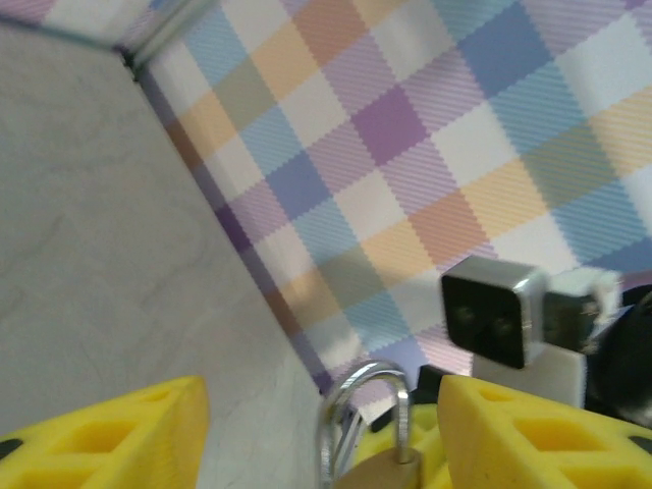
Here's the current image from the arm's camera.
Lining up with the brass padlock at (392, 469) — what's the left/right and up/down move for the gripper? Reply in plain English. -> Jog 1.0 inches right and 2.5 inches down.
Would the brass padlock remain out ahead of the end effector after it moves 1.5 inches forward? Reply YES or NO. -> NO.
